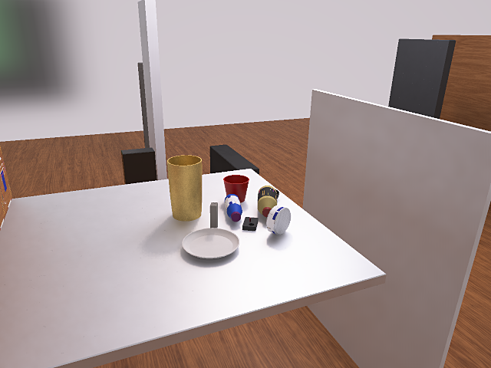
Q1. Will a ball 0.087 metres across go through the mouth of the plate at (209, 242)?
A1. yes

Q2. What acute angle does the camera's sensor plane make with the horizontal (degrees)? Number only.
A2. 68

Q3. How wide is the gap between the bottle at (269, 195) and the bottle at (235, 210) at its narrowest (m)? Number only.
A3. 0.051

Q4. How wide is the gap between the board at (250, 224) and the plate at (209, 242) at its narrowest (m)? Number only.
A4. 0.053

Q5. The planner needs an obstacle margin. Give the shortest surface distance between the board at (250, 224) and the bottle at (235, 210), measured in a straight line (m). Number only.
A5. 0.012

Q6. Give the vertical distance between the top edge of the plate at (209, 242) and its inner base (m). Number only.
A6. 0.013

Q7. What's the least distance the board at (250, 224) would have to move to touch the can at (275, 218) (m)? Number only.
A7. 0.039

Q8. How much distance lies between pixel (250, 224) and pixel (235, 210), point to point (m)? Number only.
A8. 0.066

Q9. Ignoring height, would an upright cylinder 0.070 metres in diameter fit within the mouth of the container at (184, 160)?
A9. yes

